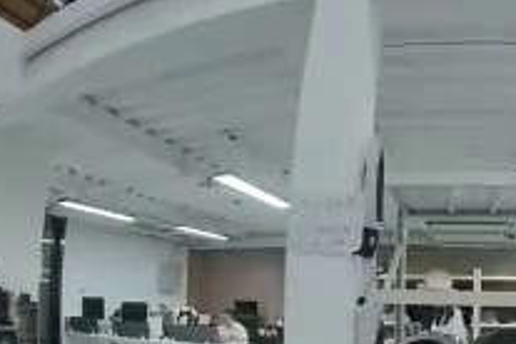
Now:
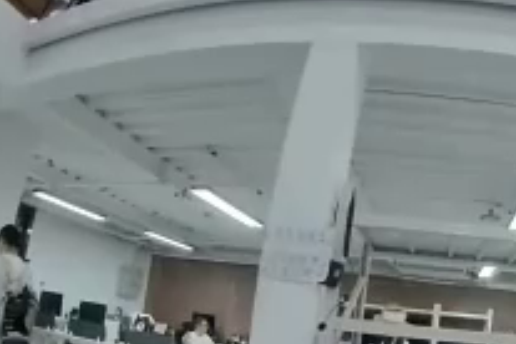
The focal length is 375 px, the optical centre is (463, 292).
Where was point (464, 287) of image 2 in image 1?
[503, 249]
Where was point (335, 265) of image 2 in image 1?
[369, 232]
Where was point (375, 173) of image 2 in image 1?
[401, 136]
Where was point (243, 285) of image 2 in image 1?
[279, 267]
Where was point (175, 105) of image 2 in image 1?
[185, 93]
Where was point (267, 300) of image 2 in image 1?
[298, 277]
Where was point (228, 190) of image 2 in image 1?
[252, 174]
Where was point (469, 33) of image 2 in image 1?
out of view
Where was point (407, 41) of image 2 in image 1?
out of view
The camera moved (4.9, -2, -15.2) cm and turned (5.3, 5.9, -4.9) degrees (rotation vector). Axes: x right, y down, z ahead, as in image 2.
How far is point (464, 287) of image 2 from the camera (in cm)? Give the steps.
Same point in image 1: (503, 249)
Lens distortion: small
With the camera's turn undone = (503, 249) rotated by (-5.3, -5.9, 4.9) degrees = (466, 286)
Parallax in x = 466 - 464 = 2 px, too small to triangulate
Depth by eye ~ 463.8 cm
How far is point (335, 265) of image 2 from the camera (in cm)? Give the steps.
Same point in image 1: (369, 232)
Lens distortion: small
With the camera's turn undone = (369, 232) rotated by (-5.3, -5.9, 4.9) degrees = (332, 256)
Parallax in y = 256 - 265 = -9 px, too small to triangulate
Depth by eye ~ 137.1 cm
